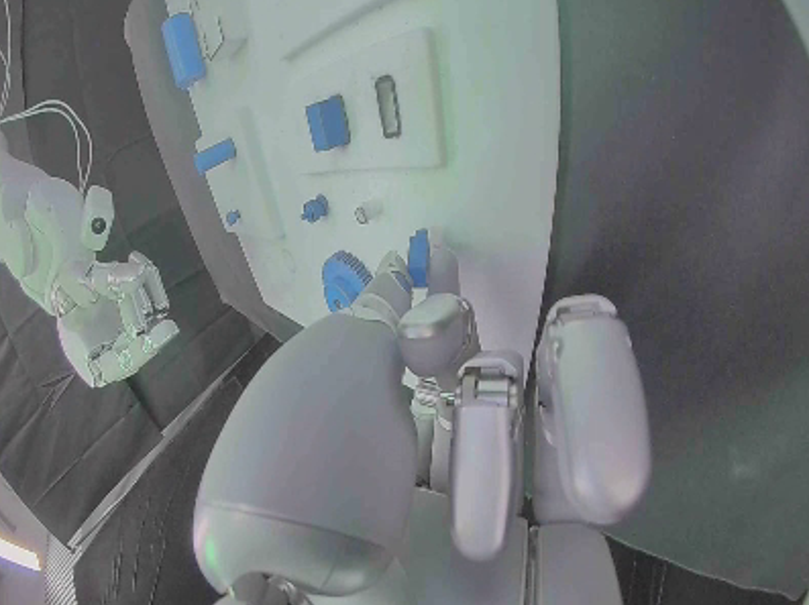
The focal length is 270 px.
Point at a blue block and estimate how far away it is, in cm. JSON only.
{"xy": [327, 119], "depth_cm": 12.9}
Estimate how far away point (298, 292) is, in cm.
31.2
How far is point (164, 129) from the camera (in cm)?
39.1
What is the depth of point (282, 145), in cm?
19.3
